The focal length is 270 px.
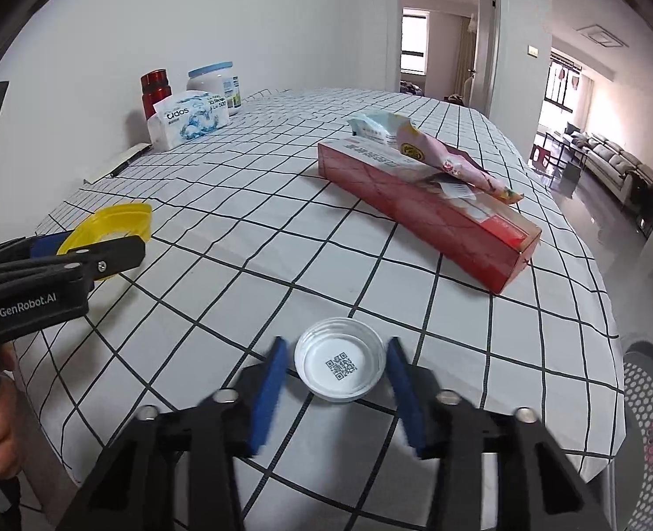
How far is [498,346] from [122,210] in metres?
0.265

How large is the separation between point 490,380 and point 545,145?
16.904 feet

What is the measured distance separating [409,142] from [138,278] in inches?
8.76

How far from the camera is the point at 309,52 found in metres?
1.081

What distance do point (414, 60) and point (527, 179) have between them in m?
6.098

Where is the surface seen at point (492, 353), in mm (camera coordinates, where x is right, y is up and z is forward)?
(89, -46, 119)

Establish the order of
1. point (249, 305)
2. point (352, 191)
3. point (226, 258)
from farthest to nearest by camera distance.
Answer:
point (352, 191) → point (226, 258) → point (249, 305)

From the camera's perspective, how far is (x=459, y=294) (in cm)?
15.0

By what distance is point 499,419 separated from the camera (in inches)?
2.42

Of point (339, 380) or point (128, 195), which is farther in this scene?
point (128, 195)

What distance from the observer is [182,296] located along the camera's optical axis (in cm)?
15.6

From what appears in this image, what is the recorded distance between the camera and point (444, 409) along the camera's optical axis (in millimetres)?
66

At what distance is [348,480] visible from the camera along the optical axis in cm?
8.1

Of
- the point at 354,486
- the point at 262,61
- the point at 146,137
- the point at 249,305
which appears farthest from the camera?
the point at 262,61

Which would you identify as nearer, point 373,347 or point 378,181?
point 373,347

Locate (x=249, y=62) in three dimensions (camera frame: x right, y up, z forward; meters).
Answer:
(-0.293, 0.766, 0.773)

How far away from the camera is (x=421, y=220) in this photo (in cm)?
18.3

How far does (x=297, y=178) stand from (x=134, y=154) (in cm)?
45.2

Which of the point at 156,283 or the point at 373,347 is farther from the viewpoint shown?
the point at 156,283

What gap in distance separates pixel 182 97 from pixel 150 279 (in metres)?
0.471

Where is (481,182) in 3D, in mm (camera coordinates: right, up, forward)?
(121, 68, 180)

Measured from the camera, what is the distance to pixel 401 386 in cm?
8.8

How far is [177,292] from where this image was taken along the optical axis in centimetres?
15.8
